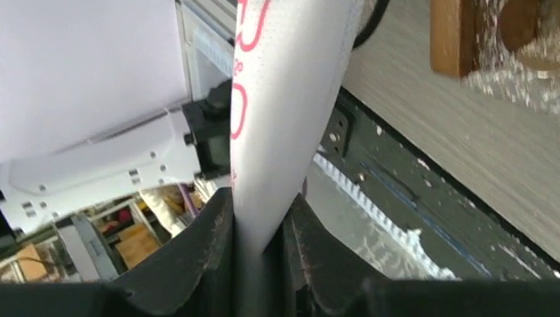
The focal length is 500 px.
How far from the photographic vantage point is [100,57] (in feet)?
2.50

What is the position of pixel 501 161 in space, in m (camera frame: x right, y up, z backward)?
(0.171, -0.002, -0.388)

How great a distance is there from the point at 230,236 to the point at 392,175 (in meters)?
0.43

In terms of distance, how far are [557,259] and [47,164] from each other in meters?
0.45

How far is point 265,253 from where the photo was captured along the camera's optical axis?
121 mm

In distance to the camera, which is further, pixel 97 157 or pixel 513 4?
pixel 97 157

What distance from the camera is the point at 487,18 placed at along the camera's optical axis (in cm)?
23.1

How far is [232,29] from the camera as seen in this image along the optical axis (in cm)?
65.9

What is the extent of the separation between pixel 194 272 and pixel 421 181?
16.70 inches

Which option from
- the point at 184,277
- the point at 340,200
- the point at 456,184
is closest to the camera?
the point at 184,277

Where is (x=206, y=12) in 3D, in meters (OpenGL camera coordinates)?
(-0.107, 0.213, -0.706)

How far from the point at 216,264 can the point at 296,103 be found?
0.145 feet

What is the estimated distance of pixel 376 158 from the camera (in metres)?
0.52

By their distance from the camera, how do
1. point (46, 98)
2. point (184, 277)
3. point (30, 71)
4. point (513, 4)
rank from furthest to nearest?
point (46, 98) > point (30, 71) > point (513, 4) > point (184, 277)

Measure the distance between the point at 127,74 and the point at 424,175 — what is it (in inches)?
21.54

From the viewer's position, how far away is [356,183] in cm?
57.0

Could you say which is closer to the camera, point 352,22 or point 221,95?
point 352,22

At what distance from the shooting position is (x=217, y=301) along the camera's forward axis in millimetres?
81

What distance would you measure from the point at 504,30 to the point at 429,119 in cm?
20.6

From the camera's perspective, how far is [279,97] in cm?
11.3

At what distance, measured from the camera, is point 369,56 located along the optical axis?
0.46 m

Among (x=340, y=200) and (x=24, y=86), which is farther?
(x=24, y=86)

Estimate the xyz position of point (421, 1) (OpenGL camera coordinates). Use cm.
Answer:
(10.9, 12.2, -37.9)
